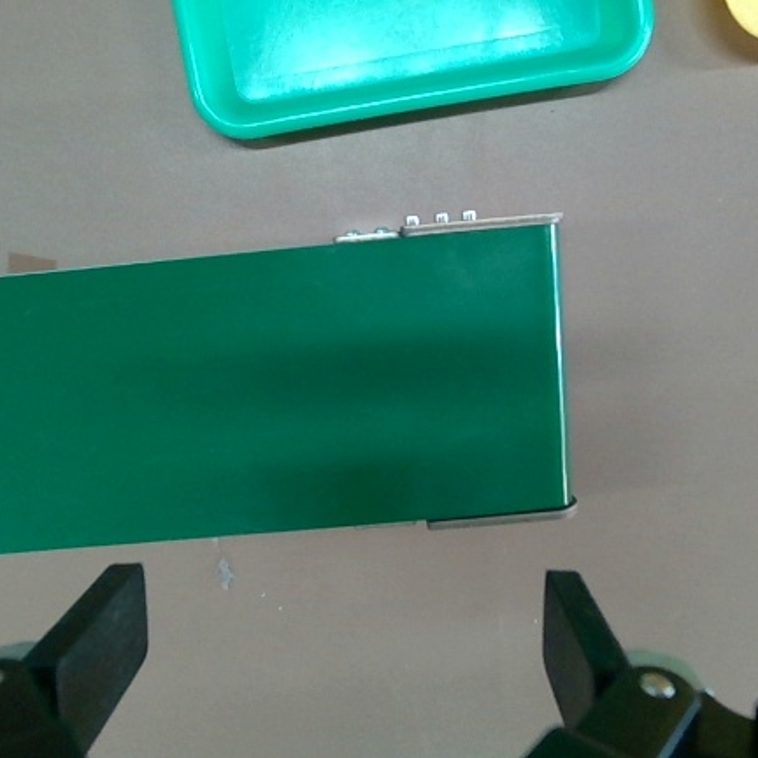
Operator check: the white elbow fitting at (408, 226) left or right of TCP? No white elbow fitting in view, so I can't say.
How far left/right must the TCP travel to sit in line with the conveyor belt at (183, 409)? Left by 9.7 centimeters
